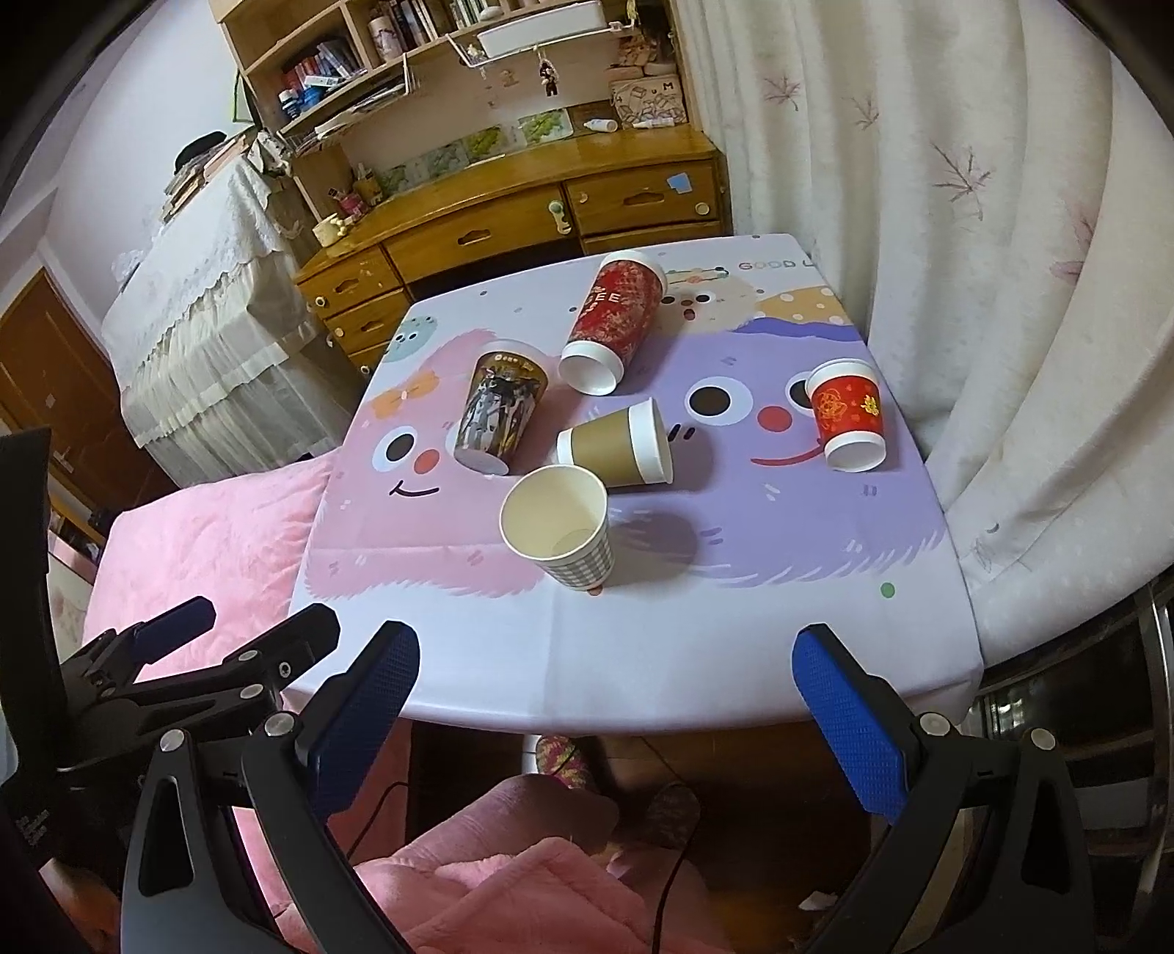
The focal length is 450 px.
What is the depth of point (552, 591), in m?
0.364
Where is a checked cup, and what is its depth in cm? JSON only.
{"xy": [562, 525], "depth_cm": 34.5}
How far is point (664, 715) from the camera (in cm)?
29.3
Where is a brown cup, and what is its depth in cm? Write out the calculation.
Pixel: (617, 445)
Edge pixels: (601, 416), (627, 487)
Span in the image = √((627 - 601)² + (487 - 416)²) = 76 px
Physical span ≈ 6.1 cm
Distance from the camera = focal length × physical span / span in the image = 450 × 6.1 / 76 = 36.1 cm
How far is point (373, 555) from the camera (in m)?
0.428
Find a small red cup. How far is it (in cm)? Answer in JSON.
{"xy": [848, 419], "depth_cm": 32.1}
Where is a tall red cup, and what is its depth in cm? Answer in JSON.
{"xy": [613, 320], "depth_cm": 43.3}
